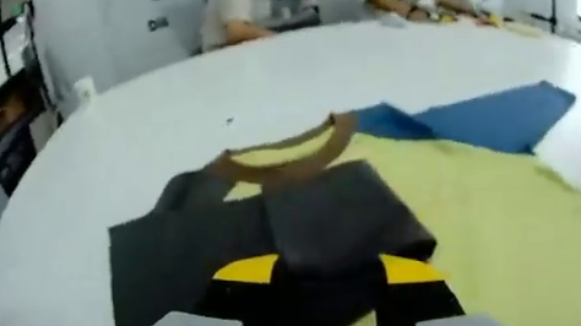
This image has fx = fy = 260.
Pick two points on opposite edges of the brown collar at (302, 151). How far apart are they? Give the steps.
Real span ≈ 12.1 cm
Edge pixels: (227, 177), (352, 134)
Span in pixels = √((352 − 227)² + (177 − 134)²) = 132 px
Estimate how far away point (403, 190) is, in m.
0.185
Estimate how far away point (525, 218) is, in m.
0.144
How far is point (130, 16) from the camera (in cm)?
163.0
